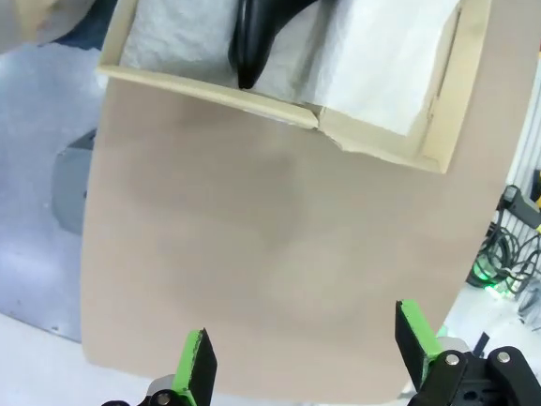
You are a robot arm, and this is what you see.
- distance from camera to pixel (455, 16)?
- 38.5 cm.
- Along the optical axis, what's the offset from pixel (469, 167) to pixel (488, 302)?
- 13.7 cm.
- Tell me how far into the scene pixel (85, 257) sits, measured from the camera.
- 43.1 cm.
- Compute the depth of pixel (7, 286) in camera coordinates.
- 143.2 cm.
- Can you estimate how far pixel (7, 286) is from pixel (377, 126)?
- 197.5 cm.
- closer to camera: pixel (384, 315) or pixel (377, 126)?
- Pixel (377, 126).
